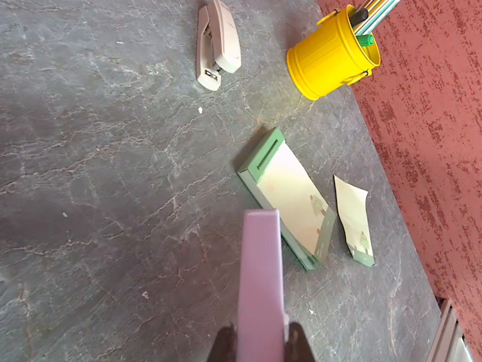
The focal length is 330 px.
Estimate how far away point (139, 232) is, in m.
0.27
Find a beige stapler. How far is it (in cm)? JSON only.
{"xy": [218, 40], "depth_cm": 36.2}
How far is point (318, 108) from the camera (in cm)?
57.0
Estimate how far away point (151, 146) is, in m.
0.30
